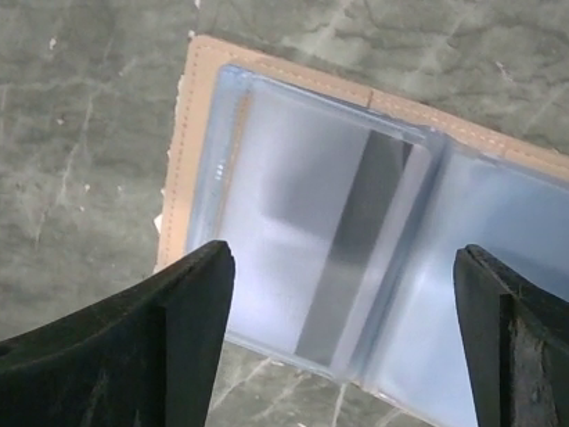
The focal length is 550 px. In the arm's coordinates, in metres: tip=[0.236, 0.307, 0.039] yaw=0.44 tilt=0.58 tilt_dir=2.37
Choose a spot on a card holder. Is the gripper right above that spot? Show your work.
Card holder: at (345, 190)
Going straight down, the gripper lands at: (374, 212)
Error right in the image ≈ -0.010 m
Error up in the image ≈ 0.007 m
Image right, in the arm's axes = (cos(yaw), sin(yaw)) = (cos(0.44), sin(0.44)) = (0.905, 0.426)
Image up, in the arm's axes = (-sin(yaw), cos(yaw)) = (-0.426, 0.905)
Move = error right * image right + error up * image up = -0.010 * (0.905, 0.426) + 0.007 * (-0.426, 0.905) = (-0.012, 0.002) m
New position = tip + move = (0.236, 0.307) + (-0.012, 0.002) = (0.224, 0.309) m
Distance to move = sqrt((-0.012)^2 + 0.002^2) = 0.012 m
Lined up (within 0.02 m)? 0.012 < 0.02, so yes
